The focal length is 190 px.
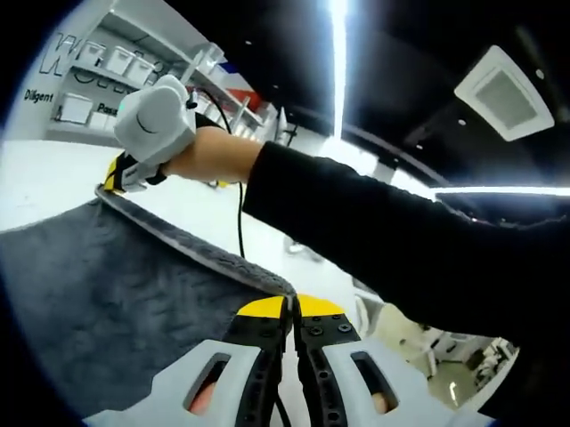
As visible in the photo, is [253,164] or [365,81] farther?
[365,81]

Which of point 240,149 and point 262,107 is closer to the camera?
point 240,149

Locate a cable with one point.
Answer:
(240, 221)

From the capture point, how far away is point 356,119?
3.862 meters

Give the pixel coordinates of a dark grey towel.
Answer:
(98,302)

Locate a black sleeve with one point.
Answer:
(374, 240)

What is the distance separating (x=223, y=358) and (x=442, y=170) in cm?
555.9

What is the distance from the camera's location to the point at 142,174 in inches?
6.23

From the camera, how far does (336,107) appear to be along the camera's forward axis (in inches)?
127.86

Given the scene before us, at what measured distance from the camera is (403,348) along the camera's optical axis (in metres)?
1.256

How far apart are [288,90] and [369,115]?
1.891 meters

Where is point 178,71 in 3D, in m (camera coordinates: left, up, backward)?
(1.637, 2.108, -1.851)

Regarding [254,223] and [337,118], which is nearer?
[254,223]

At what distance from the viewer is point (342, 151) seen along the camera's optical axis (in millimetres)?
5598

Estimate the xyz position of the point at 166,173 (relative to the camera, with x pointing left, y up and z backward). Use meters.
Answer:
(0.136, 0.044, -0.177)

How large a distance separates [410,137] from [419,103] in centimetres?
132.0

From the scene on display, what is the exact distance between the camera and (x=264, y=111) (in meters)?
4.403

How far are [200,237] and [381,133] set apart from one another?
478.6 centimetres

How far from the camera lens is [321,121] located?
4796mm

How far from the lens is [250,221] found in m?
0.597
